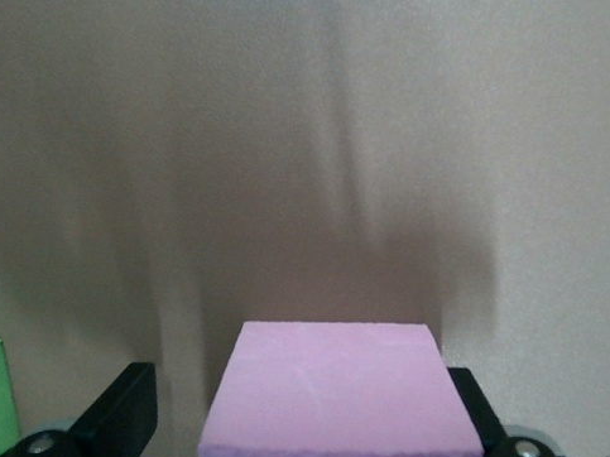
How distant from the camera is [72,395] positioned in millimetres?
172

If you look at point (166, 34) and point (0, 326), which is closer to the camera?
point (166, 34)

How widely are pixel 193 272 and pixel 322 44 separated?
82 mm

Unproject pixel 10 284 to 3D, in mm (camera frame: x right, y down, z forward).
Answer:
(-96, 18, 166)

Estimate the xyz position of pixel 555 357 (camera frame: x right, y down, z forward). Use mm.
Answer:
(83, 43, 158)

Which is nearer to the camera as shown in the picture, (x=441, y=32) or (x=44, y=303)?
(x=441, y=32)

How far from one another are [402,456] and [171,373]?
0.092 m

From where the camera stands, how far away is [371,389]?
12.4cm

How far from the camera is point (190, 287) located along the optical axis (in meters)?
0.162

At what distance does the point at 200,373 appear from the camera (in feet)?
0.548

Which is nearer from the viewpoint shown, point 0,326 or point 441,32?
point 441,32

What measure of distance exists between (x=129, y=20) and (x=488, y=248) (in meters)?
0.130

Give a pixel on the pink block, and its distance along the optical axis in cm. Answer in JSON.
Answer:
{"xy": [336, 399], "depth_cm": 12.0}

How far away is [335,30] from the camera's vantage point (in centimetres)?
14.3

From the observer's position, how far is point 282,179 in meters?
0.153

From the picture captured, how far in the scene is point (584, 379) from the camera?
0.159 m

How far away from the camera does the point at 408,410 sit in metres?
0.115

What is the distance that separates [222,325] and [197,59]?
8.4 centimetres
